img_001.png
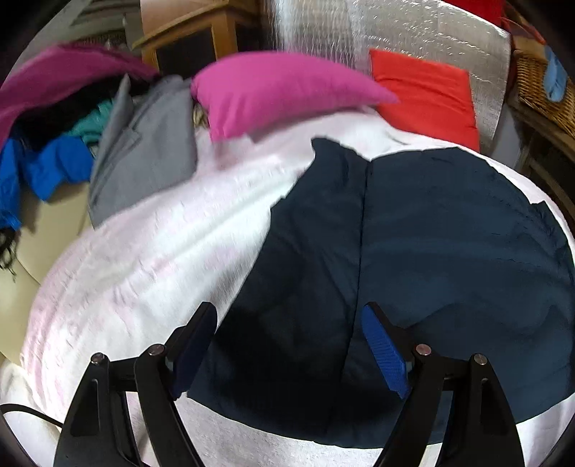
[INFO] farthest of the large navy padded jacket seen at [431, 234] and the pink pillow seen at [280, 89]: The pink pillow
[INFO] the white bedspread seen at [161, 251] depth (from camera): 24.9 cm
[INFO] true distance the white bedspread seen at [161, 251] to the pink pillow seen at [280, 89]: 30.2 cm
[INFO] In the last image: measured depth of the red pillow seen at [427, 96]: 48.1 cm
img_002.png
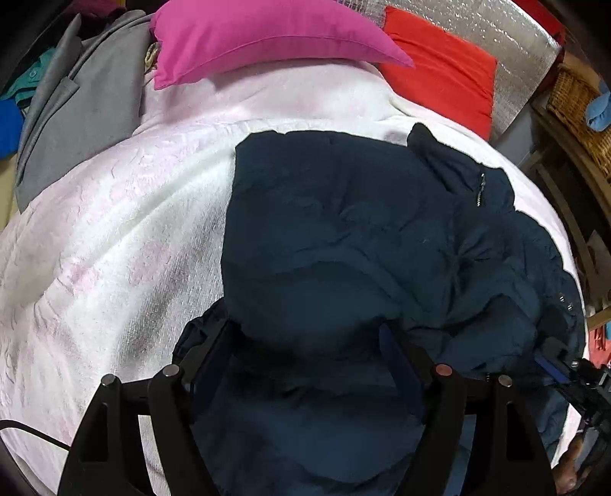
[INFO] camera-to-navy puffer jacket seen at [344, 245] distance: 12.7 cm
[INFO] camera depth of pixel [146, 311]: 13.0 cm
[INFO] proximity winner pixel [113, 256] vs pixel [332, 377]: Pixel [332, 377]
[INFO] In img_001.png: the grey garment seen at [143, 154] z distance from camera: 35.5 cm
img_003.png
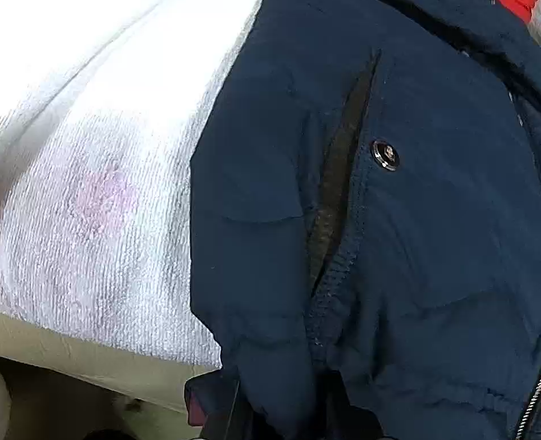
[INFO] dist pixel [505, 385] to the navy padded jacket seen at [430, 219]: 8.5 cm
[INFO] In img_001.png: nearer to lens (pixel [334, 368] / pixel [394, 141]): Pixel [334, 368]
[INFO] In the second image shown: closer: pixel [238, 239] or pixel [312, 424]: Pixel [312, 424]
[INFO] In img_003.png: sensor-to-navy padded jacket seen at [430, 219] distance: 13.8 cm
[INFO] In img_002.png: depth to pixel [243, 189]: 14.9 cm
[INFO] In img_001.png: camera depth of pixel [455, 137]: 47.6 cm
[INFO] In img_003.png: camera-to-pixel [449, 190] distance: 14.6 cm
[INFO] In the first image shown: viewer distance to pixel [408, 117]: 50.6 cm
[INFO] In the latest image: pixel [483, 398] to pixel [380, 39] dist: 19.4 cm
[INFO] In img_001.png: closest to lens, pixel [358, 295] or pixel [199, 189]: Pixel [358, 295]
